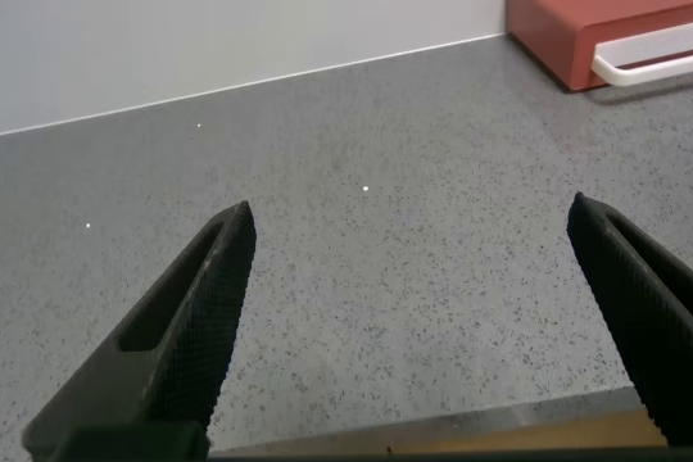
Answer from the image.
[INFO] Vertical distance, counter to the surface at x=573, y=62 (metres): 0.04
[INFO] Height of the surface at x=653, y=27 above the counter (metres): 0.06
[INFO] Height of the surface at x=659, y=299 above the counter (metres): 0.19
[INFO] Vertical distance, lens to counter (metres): 0.26
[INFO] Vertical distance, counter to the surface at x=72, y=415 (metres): 0.21
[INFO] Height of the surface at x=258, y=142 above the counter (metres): 0.00
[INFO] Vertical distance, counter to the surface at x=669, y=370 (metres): 0.18
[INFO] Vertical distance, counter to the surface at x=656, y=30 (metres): 0.06
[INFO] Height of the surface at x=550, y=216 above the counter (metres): 0.00
